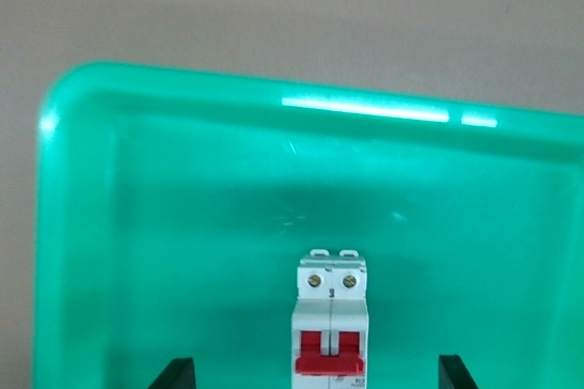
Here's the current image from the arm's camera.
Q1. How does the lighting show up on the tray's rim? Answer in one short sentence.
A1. A bright streak of light reflects off the tray's shiny top rim.

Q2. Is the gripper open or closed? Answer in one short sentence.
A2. The gripper is open, with its two fingers spread apart.

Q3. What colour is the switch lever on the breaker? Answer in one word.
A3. Red

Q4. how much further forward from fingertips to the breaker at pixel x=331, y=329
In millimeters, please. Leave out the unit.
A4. 32

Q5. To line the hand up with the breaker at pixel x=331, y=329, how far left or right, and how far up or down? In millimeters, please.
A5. 5 to the right, 1 up

